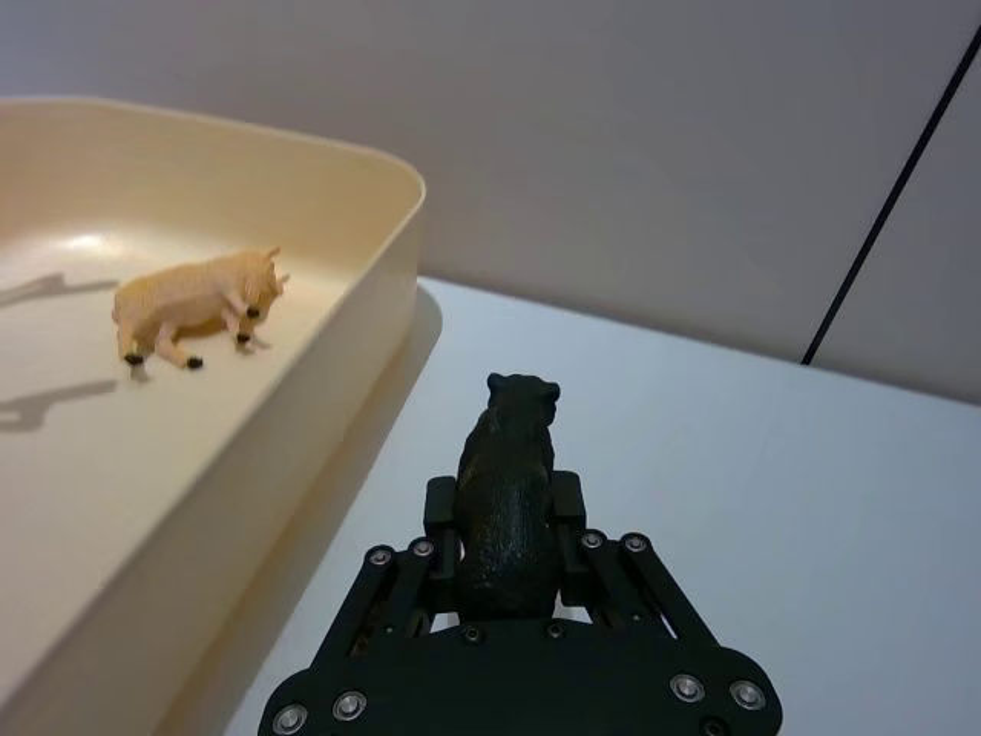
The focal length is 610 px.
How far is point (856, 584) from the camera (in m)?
0.233
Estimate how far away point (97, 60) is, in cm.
35.1
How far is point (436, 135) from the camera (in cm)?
32.1
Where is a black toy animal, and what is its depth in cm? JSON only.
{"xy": [509, 575], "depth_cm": 14.5}
